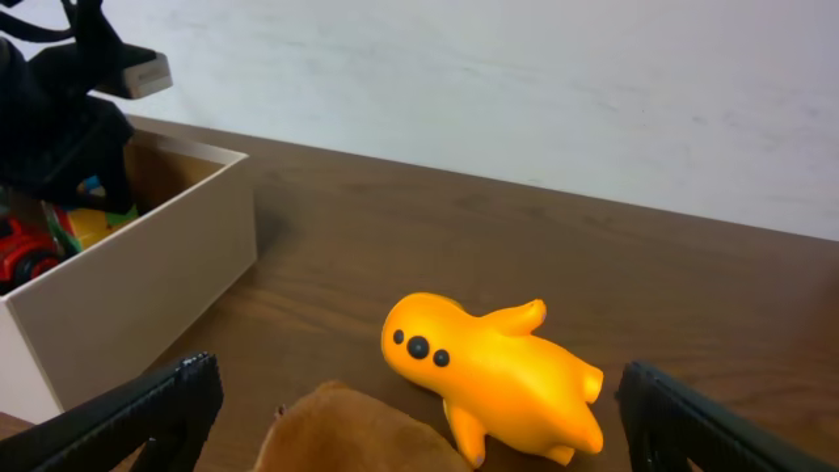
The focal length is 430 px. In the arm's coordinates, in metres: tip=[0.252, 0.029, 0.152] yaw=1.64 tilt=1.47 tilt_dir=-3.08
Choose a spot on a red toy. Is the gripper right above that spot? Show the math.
Red toy: at (20, 249)
Spot straight below the gripper: below the picture
Error right in the picture ≈ -0.275 m
Error up in the picture ≈ 0.185 m
Picture right, in the arm's axes = (cos(yaw), sin(yaw)) = (cos(1.64), sin(1.64)) = (-0.069, 0.998)
Picture up, in the arm's axes = (-sin(yaw), cos(yaw)) = (-0.998, -0.069)
Move = error right * picture right + error up * picture up = -0.275 * (-0.069, 0.998) + 0.185 * (-0.998, -0.069) = (-0.166, -0.287) m
Target = tip + move = (0.252, 0.029) + (-0.166, -0.287) = (0.086, -0.258) m
Distance to move = sqrt((-0.166)^2 + (-0.287)^2) = 0.332 m
Lined up (within 0.02 m)? 0.332 >= 0.02, so no
